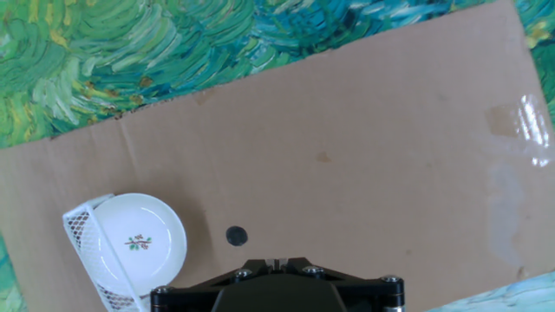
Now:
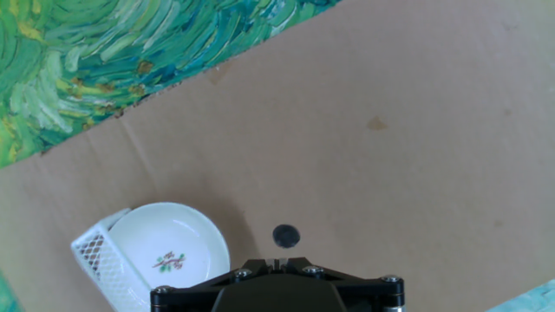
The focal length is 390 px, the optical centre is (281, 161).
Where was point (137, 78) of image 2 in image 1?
[138, 89]
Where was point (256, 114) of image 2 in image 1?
[228, 134]
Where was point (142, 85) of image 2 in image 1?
[141, 96]
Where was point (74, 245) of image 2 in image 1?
[65, 217]
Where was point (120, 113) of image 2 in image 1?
[120, 116]
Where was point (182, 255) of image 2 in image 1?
[149, 238]
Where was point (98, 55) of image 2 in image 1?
[110, 66]
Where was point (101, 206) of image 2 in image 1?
[91, 188]
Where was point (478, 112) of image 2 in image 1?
[406, 161]
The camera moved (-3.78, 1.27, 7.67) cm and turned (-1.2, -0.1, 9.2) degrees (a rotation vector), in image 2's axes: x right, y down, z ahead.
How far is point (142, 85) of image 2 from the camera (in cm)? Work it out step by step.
In image 1: (141, 96)
Lens distortion: small
With the camera's turn undone = (141, 96) rotated by (1.2, 0.1, -9.2) degrees = (132, 111)
Parallax in y = 111 − 85 = 26 px
Pixels from centre = 111 − 161 = -50 px
Depth = (focal length × move down − pixels from centre × move ahead) ÷ parallax = (390 × 1.27 − (-50) × 7.67) ÷ 26 = (495.3 − (-383.5)) ÷ 26 = 878.8 ÷ 26 = 33.8 cm
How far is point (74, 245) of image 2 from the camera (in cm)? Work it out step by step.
In image 1: (65, 217)
Lens distortion: small
With the camera's turn undone = (65, 217) rotated by (1.2, 0.1, -9.2) degrees = (78, 242)
Parallax in x = 78 − 74 = 4 px, too small to triangulate
Estimated depth ≈ 28.1 cm
